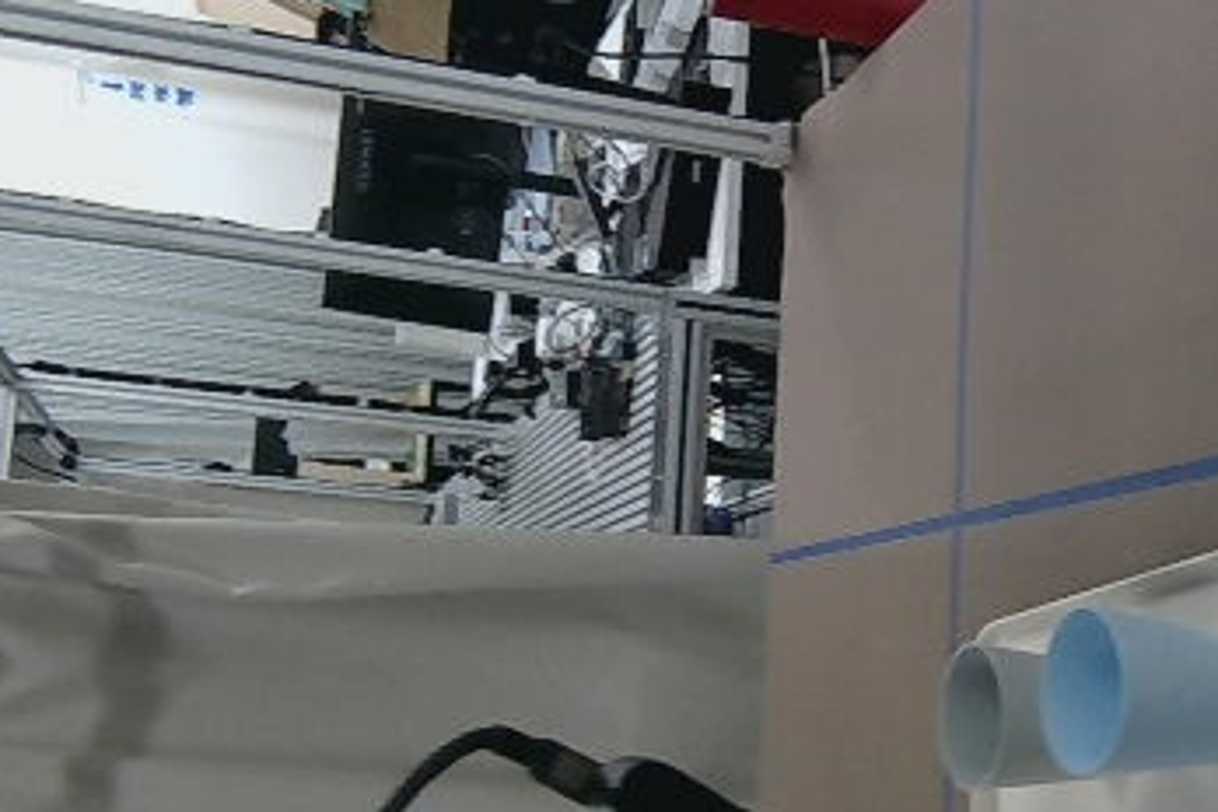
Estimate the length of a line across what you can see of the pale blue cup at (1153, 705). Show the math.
Physical span ≈ 6.7 cm
Edges: (1153, 617), (1153, 768)
Span in the image = 768 - 617 = 151 px
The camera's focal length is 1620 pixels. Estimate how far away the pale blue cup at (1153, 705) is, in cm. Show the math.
Depth = focal length · physical span / span in the image = 1620 · 6.7 / 151 = 71.9 cm
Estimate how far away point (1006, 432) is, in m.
1.020
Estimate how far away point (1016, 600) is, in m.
0.987
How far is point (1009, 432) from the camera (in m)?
1.014
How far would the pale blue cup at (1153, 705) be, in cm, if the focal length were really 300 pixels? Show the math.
Depth = focal length · physical span / span in the image = 300 · 6.7 / 151 = 13.3 cm
